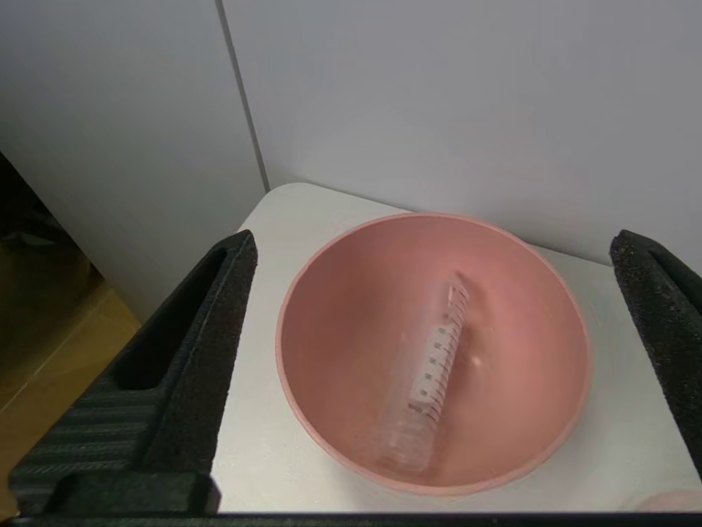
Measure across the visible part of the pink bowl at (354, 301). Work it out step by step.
Real span ≈ 14.5 cm
Edges: (277, 354), (589, 354)
Apparent span = 589 - 277 = 312 px
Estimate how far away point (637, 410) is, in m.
0.282
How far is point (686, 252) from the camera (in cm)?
31.6
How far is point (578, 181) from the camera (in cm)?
30.3
